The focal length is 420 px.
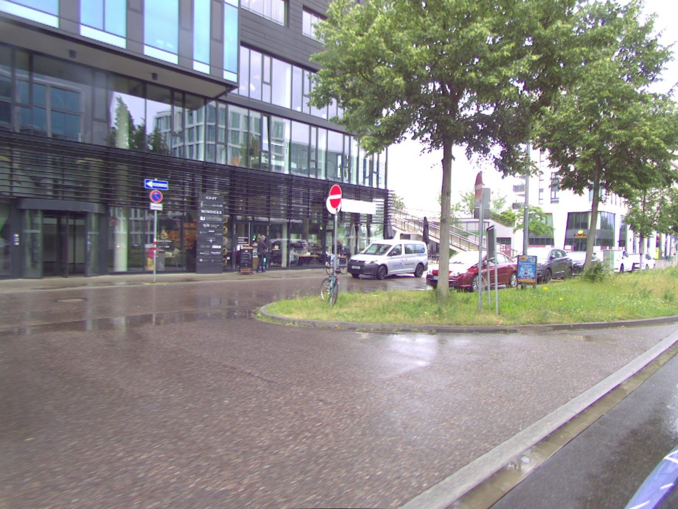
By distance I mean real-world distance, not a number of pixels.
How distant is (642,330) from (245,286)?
11.4 meters

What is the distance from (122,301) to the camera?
10700 mm

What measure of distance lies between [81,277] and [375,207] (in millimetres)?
16423

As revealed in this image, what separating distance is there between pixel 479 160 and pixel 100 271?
48.6 feet

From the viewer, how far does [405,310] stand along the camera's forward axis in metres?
8.80

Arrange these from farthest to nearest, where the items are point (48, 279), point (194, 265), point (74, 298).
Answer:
point (194, 265) → point (48, 279) → point (74, 298)

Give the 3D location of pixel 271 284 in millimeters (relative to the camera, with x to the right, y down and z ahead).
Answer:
(-2503, 1070, 15569)

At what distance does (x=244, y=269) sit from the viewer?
19665 millimetres

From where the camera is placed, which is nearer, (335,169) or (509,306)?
(509,306)

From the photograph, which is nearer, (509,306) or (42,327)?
(42,327)

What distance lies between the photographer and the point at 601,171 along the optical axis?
650 inches

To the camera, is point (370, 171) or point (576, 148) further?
point (370, 171)

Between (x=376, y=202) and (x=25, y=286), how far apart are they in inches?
724

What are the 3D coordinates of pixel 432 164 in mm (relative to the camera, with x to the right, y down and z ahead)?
(2213, -2059, 9976)

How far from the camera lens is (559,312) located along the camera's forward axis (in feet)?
28.6

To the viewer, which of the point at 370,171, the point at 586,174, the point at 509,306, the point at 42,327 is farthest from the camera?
the point at 370,171

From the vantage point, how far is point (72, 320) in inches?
323

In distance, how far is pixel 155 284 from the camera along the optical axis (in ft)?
47.4

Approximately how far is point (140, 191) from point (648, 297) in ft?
58.5

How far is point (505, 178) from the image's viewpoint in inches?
463

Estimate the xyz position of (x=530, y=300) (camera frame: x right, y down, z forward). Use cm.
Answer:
(456, 105, 1004)

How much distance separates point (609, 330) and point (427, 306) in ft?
11.3

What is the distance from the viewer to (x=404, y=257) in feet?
66.4
